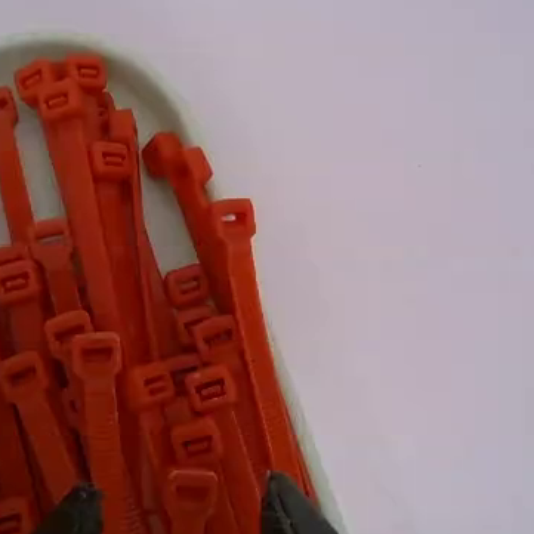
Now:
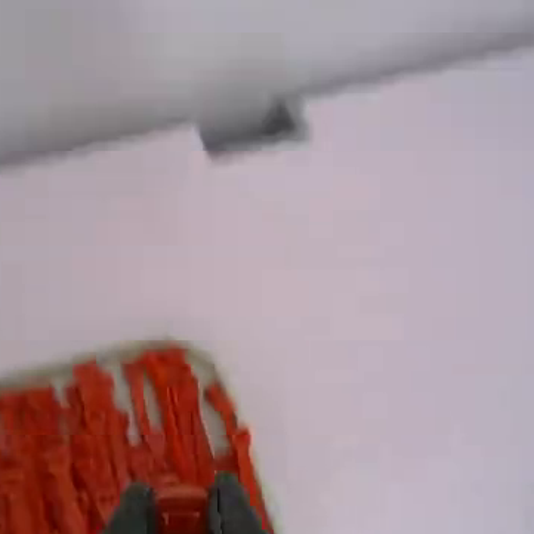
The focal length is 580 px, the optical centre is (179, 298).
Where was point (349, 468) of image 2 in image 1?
[416, 294]
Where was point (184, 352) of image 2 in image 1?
[101, 72]
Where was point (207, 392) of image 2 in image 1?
[153, 155]
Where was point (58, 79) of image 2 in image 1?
out of view
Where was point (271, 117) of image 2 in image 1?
out of view
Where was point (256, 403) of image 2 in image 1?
[244, 177]
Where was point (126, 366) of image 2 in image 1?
out of view
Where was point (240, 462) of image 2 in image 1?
[219, 280]
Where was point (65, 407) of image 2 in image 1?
out of view
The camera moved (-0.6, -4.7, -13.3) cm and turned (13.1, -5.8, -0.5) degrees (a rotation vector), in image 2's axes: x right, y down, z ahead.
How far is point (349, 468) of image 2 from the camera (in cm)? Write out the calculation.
Same point in image 1: (416, 294)
Lens distortion: small
Without the rotation = (416, 294) rotated by (-13.1, 5.8, 0.5) degrees = (495, 435)
Disparity in x = 495 - 349 = 146 px
Pixels from centre = 495 - 179 = 316 px
Depth = (focal length * move right - pixels from centre * move ahead) / disparity = (580 * (-0.6) - 316 * (-13.3)) / 146 = (-348 - (-4202.8)) / 146 = 3854.8 / 146 = 26.4 cm
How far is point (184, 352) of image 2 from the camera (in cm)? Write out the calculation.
Same point in image 1: (101, 72)
Lens distortion: small
Without the rotation = (101, 72) rotated by (-13.1, 5.8, 0.5) degrees = (165, 215)
Disparity in y = 215 - 352 = -137 px
Pixels from centre = 215 - 298 = -83 px
Depth = (focal length * move down - pixels from centre * move ahead) / disparity = (580 * (-4.7) - (-83) * (-13.3)) / (-137) = (-2726 - 1103.9) / (-137) = -3829.9 / (-137) = 28.0 cm
